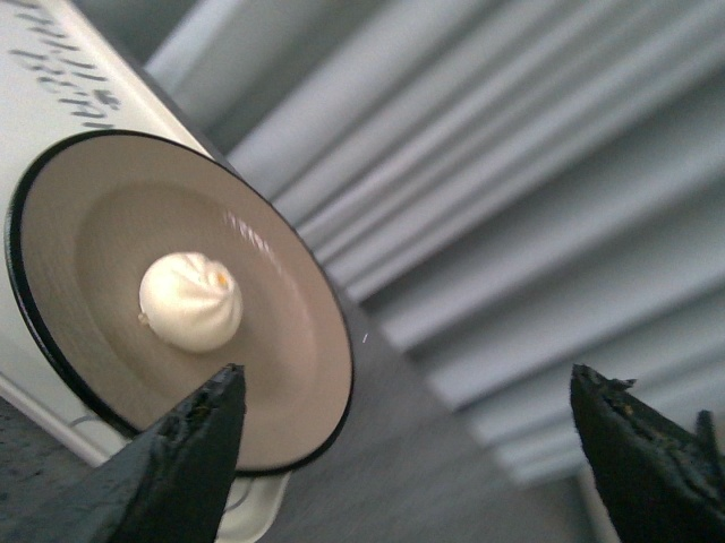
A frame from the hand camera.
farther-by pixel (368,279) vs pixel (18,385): 0.315 metres
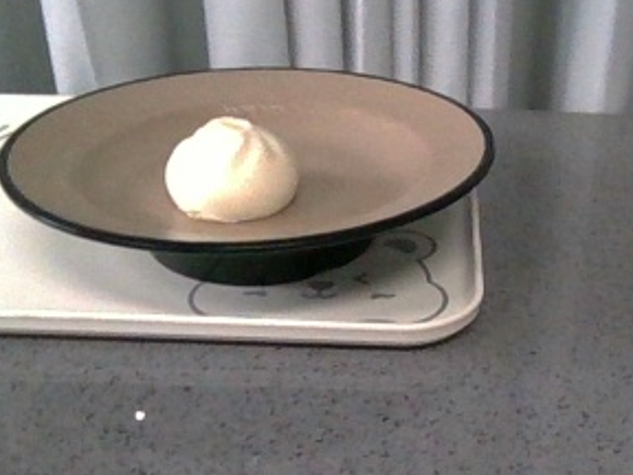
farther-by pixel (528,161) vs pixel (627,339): 0.193 metres
